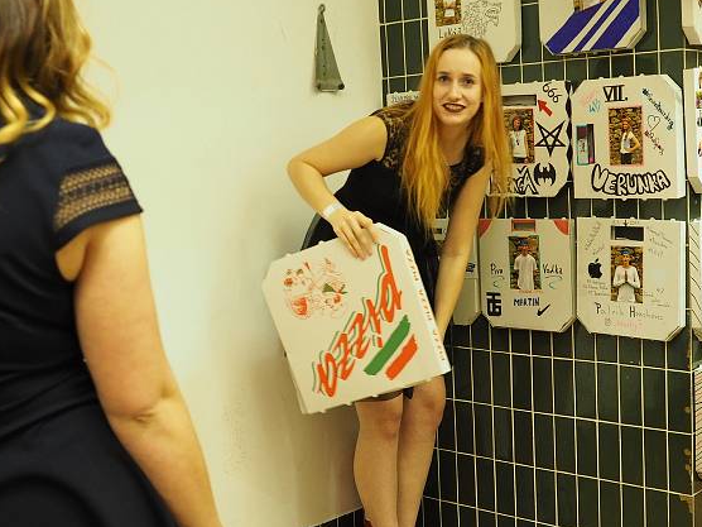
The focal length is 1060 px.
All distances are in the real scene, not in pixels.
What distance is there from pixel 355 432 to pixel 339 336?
75 cm

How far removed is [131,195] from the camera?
122cm

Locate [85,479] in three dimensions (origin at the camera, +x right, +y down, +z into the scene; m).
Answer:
(-0.30, 0.24, 1.23)

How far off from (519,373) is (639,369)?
1.37 feet

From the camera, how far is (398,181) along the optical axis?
2997mm

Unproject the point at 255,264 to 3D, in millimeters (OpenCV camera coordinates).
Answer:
(-282, 3, 3179)

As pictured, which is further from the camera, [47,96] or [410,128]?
[410,128]

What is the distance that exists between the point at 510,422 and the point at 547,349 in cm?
29

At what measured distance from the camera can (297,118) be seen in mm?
3291

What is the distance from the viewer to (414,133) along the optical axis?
2959 mm

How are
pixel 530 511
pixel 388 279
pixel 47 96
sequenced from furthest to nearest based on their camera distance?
1. pixel 530 511
2. pixel 388 279
3. pixel 47 96

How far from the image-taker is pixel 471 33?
324 centimetres

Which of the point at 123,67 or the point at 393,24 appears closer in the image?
the point at 123,67

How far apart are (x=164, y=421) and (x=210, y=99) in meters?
1.87

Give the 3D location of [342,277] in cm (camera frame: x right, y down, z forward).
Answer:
(-2, 4, 284)

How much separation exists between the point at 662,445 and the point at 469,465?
707mm

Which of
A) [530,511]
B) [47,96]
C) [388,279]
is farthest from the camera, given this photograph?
[530,511]

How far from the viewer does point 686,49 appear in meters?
2.78

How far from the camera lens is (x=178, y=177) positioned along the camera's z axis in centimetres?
295

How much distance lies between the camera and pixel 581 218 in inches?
119

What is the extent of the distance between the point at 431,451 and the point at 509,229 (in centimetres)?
71

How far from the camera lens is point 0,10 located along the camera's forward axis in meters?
1.15

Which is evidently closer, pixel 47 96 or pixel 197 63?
pixel 47 96
